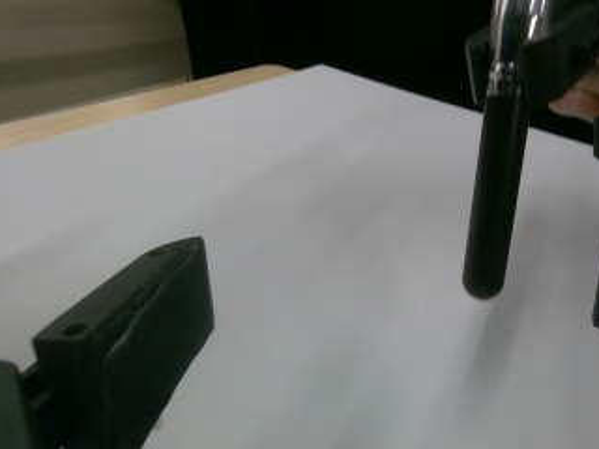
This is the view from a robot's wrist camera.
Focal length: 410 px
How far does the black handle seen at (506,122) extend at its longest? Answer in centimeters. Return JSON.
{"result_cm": 7.6}
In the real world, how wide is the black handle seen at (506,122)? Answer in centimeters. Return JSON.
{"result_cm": 1.6}
